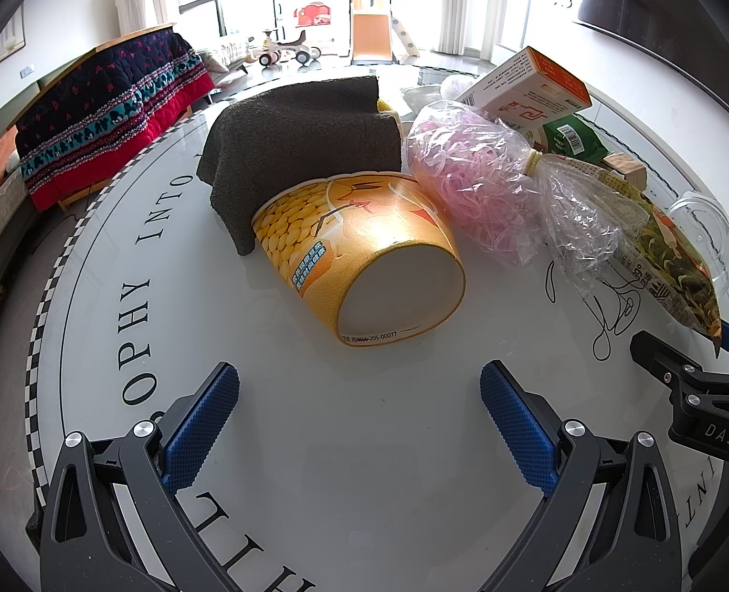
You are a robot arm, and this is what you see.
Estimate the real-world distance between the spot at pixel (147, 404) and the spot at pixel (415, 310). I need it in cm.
12.4 cm
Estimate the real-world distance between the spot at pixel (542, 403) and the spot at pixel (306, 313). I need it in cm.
10.0 cm
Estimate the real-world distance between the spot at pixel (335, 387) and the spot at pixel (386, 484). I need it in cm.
4.2 cm
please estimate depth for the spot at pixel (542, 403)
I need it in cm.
Roughly 7.7 cm from the viewpoint.
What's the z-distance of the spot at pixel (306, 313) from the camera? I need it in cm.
Maybe 12.8 cm.
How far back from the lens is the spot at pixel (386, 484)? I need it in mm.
It's 89 mm away.
